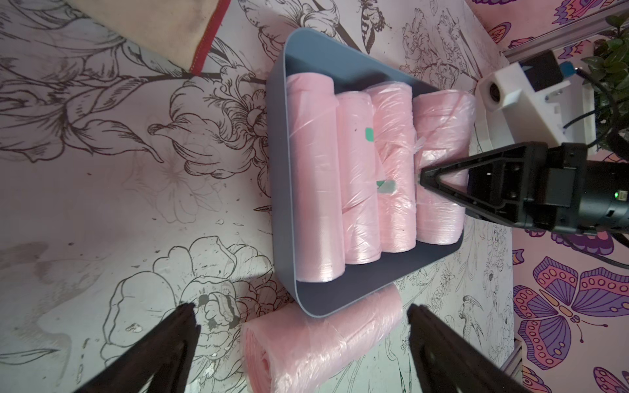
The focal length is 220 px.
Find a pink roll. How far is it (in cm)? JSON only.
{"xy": [298, 348], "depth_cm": 13.4}
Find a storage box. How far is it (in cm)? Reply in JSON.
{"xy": [311, 53], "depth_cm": 16.8}
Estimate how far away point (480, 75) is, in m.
0.459
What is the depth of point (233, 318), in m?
0.156
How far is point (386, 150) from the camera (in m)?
0.187
